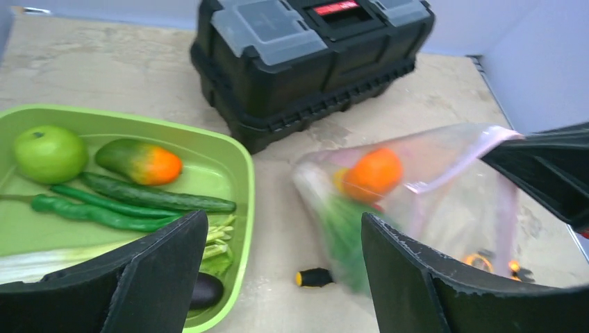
So which is further, the orange-green fruit at pixel (135, 159) or the lime-green tray?
The lime-green tray

Could you tell me how long the orange-green fruit at pixel (135, 159) is in the real world?
112mm

Tell me if the orange-green fruit at pixel (135, 159) is wider than 40mm. Return a boolean.
True

